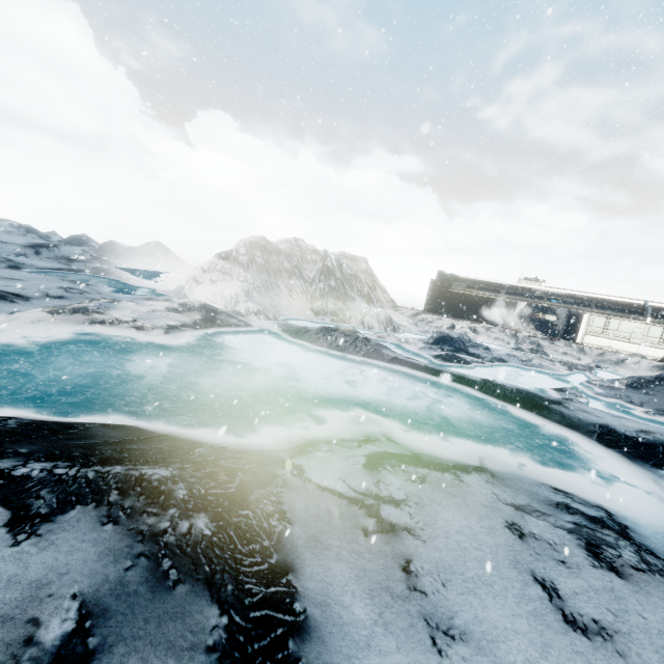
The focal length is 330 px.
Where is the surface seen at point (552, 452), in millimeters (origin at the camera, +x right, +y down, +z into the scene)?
(5593, 3066, 8422)

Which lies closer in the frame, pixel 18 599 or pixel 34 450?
pixel 18 599

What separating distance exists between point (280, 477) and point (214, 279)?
18808 mm

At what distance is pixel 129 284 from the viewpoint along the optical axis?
2433cm

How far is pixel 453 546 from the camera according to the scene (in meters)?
4.09

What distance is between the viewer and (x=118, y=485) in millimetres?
3254

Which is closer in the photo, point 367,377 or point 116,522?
point 116,522

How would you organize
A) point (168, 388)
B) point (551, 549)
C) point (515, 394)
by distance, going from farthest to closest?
point (515, 394)
point (168, 388)
point (551, 549)

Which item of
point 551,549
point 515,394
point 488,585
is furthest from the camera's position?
point 515,394

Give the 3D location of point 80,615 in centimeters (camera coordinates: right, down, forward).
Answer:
(-175, 197, 231)

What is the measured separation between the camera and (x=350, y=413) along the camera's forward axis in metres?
8.28

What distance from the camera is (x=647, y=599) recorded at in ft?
11.9

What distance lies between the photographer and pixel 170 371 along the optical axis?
31.3ft

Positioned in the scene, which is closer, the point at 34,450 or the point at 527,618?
the point at 527,618

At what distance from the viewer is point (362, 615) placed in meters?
3.16

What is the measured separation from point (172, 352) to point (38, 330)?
396 cm

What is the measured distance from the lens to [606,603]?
3.53m

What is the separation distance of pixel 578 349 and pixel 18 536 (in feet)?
107

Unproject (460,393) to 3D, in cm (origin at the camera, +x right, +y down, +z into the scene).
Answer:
(461, 222, 1195)

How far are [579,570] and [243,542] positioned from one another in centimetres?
390

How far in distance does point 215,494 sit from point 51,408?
5.06 m

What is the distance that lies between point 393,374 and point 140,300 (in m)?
13.9

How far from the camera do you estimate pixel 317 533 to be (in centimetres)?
405
